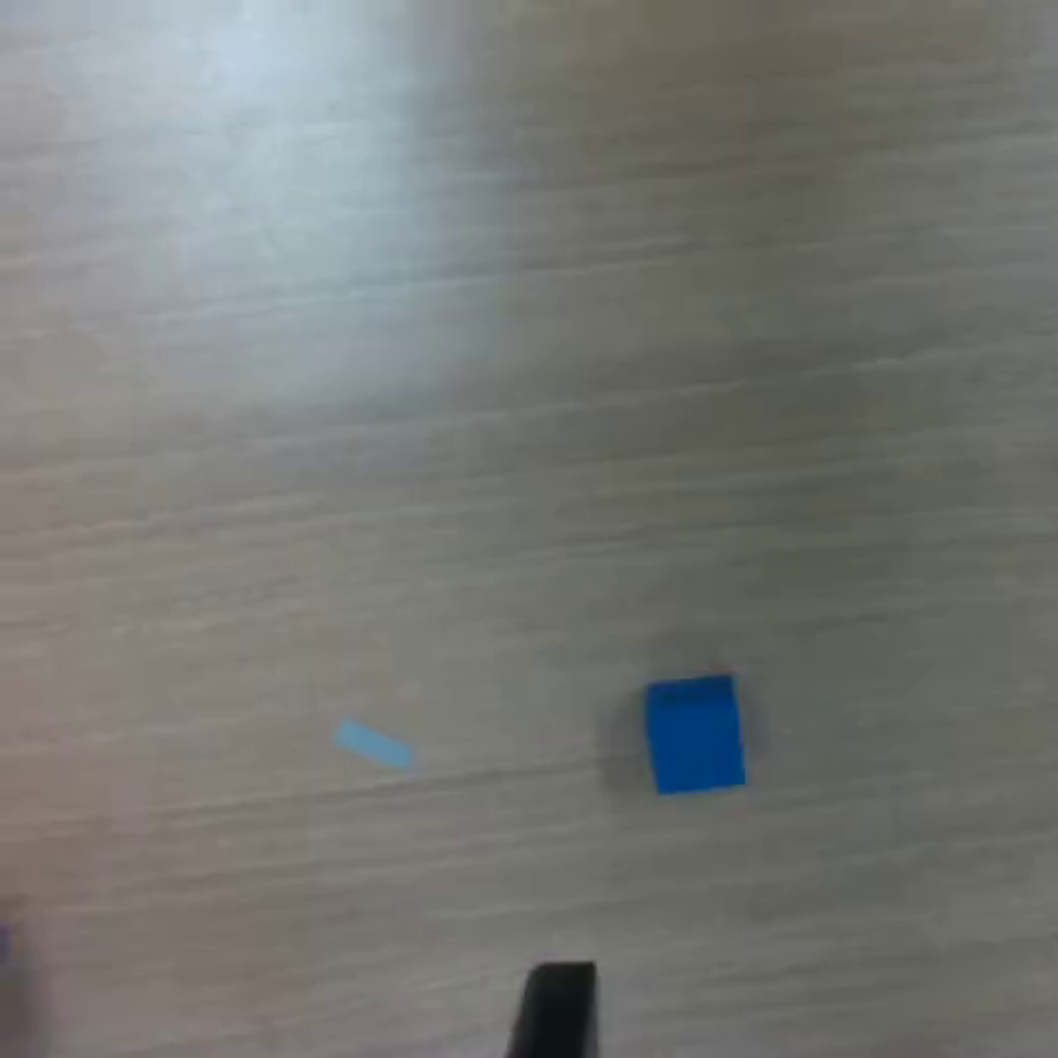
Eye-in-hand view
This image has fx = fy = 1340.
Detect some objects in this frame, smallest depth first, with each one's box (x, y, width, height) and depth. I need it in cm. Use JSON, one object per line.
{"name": "blue cube", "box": [646, 674, 101, 120], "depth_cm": 36.9}
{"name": "light blue tape strip", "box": [335, 721, 79, 48], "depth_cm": 39.3}

